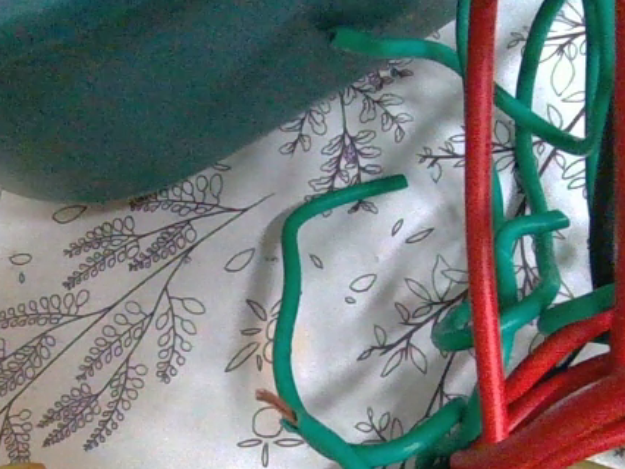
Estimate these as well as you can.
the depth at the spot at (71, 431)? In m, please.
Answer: 0.099 m
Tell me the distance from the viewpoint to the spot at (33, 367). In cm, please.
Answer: 10.3 cm
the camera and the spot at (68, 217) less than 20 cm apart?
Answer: yes
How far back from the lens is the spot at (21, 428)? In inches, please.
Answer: 3.9 in
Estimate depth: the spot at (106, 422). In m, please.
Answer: 0.099 m
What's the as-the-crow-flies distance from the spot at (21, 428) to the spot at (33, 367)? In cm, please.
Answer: 1.1 cm
